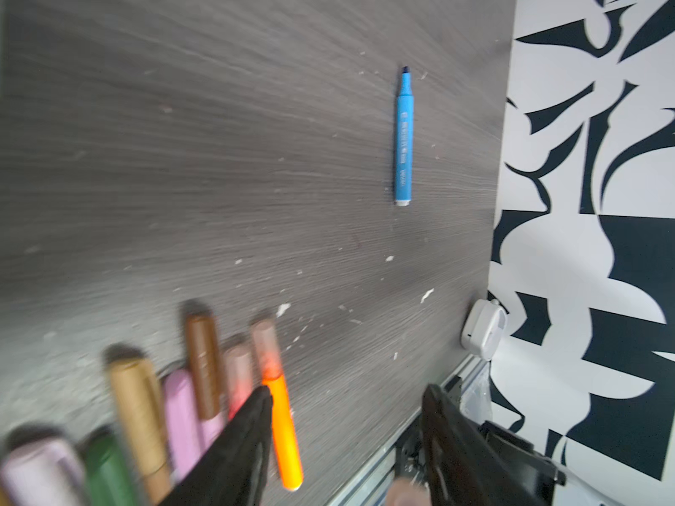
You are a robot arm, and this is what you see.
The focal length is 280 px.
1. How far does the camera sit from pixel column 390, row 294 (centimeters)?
31.1
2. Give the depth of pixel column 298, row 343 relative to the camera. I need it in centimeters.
22.2
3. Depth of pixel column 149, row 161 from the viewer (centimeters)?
13.6
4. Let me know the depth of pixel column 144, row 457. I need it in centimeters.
14.5
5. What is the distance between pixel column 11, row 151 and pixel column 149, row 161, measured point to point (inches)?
1.7
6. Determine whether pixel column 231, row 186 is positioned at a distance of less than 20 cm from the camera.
yes
